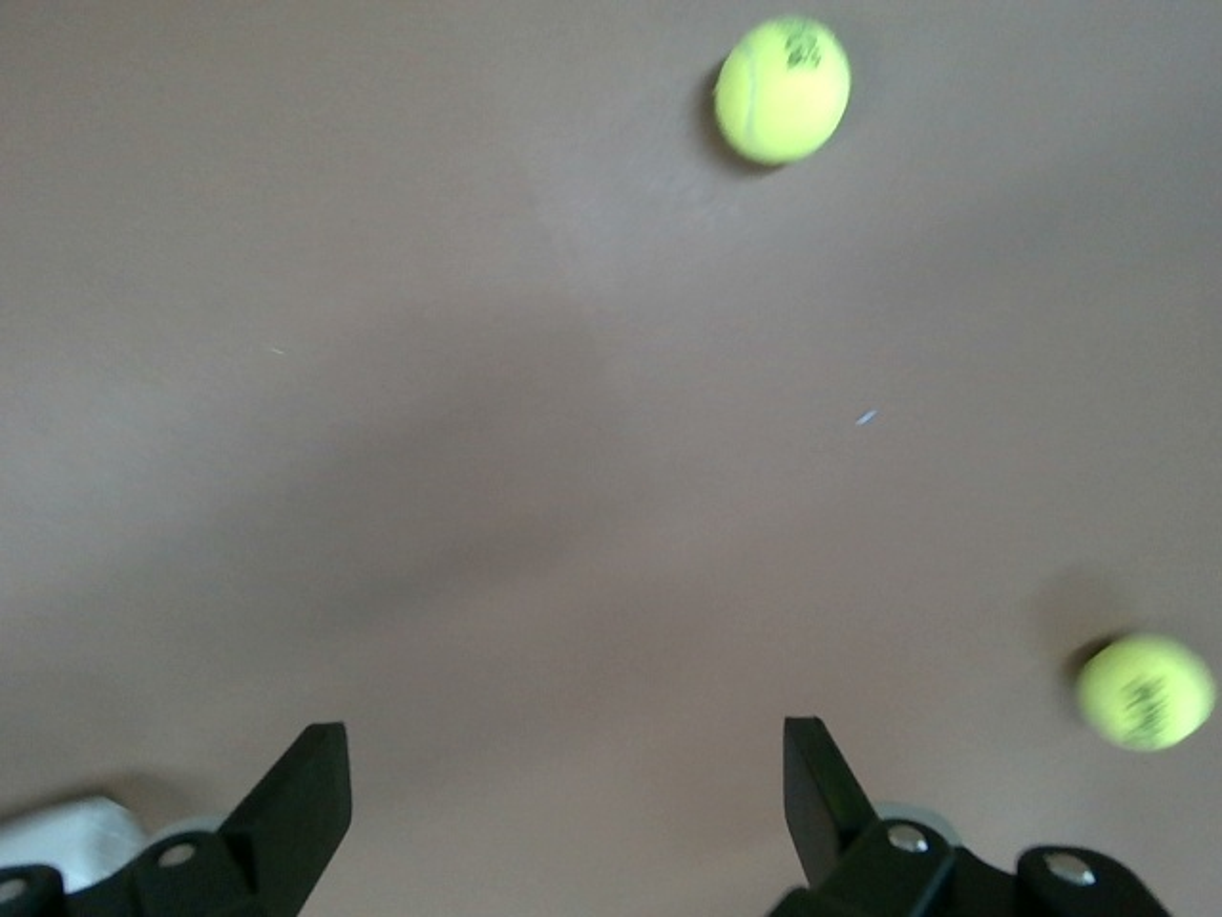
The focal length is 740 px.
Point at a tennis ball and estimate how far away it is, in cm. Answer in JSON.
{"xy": [783, 85], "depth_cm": 36.4}
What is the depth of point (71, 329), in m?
0.424
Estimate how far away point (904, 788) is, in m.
0.549
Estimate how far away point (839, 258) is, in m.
0.446
